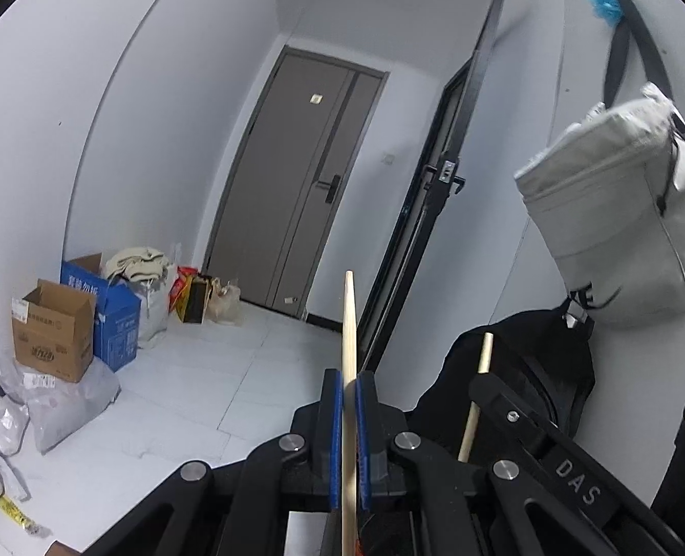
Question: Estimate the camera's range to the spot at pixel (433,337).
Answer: I'd estimate 0.87m.

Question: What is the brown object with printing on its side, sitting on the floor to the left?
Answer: a cardboard box

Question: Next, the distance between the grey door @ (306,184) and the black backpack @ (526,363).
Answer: I get 2.07m.

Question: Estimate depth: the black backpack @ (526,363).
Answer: 0.29m or so.

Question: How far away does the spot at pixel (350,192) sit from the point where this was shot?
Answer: About 2.17m from the camera.

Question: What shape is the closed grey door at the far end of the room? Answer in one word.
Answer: rectangular

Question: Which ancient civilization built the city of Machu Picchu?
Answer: the Inca

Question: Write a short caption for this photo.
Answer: Gripper holding a thin wooden stick in a hallway

